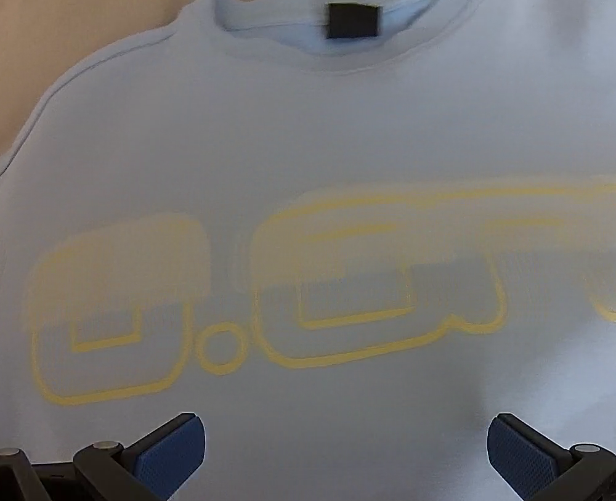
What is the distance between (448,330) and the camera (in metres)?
0.166

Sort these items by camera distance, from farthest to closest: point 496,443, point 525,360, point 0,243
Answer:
point 0,243 > point 525,360 > point 496,443

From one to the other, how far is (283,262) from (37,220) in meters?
0.134

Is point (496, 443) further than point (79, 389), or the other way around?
point (79, 389)

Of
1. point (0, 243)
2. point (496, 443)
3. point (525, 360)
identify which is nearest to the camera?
point (496, 443)

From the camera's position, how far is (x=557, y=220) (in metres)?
0.179

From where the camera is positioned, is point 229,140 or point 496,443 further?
point 229,140

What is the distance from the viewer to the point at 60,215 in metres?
0.209

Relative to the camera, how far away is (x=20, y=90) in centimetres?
25.5

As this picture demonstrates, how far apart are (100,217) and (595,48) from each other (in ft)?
0.906

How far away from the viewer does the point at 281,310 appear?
179 millimetres

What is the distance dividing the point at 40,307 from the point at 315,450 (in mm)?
141

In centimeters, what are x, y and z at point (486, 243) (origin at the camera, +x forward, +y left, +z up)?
(18.0, -7.3, 0.4)

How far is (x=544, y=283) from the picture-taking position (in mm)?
168

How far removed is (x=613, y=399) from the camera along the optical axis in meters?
0.146

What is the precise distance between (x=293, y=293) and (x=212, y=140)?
8.8cm

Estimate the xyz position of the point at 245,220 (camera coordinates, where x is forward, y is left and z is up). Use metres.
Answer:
(0.197, 0.027, 0.013)

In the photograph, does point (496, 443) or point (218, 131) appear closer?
point (496, 443)

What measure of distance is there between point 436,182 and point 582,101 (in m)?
0.098

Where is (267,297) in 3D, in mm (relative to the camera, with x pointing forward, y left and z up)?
(182, 16, -19)

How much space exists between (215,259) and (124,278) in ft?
0.140

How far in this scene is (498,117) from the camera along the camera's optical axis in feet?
0.664

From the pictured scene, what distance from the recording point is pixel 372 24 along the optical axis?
0.230 metres
